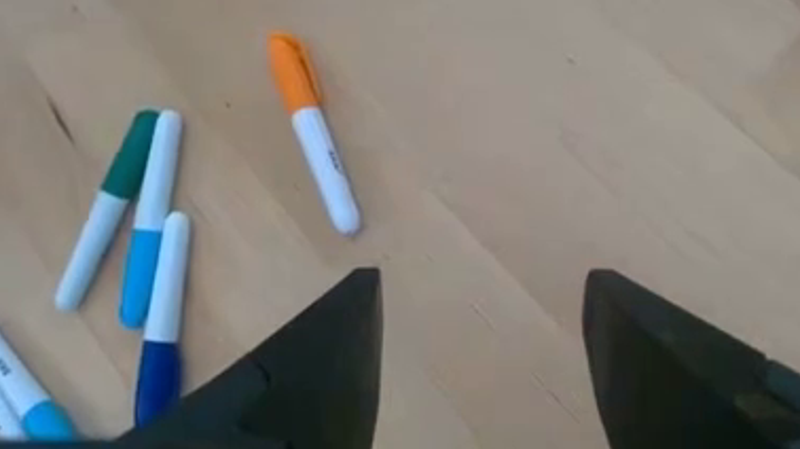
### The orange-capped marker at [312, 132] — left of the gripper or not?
Yes.

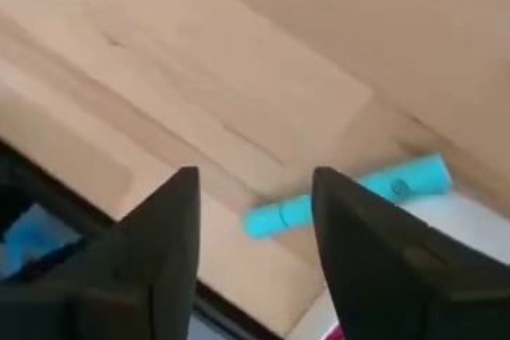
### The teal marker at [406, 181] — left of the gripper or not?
No.

